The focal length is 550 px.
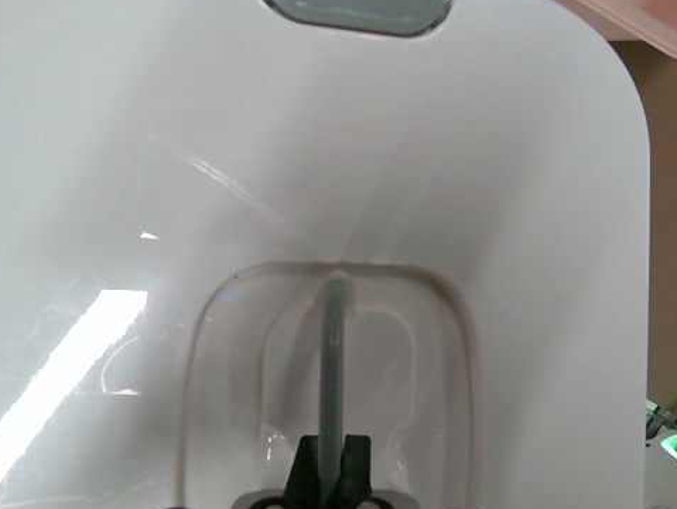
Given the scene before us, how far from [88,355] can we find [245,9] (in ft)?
0.376

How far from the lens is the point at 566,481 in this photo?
0.611 ft

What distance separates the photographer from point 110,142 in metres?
0.166

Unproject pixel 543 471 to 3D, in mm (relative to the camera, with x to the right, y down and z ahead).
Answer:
(72, 76, 187)

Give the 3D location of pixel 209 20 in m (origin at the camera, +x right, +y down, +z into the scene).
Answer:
(-0.038, -0.069, 0.164)

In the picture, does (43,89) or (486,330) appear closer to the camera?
(43,89)

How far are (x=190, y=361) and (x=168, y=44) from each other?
0.324 feet

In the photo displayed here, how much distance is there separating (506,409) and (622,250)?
0.224 ft

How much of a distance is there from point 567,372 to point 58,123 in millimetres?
181

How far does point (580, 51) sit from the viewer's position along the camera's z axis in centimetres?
17.4

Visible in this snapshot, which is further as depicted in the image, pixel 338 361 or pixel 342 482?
pixel 338 361

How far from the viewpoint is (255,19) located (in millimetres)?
165

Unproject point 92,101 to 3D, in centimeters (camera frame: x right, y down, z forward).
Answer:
(-7.1, -4.4, 16.2)

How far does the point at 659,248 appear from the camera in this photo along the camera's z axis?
58.1 cm

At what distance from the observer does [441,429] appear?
0.195m

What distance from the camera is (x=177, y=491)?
18.0cm

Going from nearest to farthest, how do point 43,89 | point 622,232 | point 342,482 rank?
point 342,482
point 43,89
point 622,232

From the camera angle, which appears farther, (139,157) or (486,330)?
(486,330)

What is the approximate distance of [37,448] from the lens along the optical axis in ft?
0.542

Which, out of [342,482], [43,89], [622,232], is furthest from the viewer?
[622,232]

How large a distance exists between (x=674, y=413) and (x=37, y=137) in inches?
28.93

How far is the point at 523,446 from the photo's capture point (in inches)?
7.44

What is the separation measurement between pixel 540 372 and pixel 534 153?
77 mm
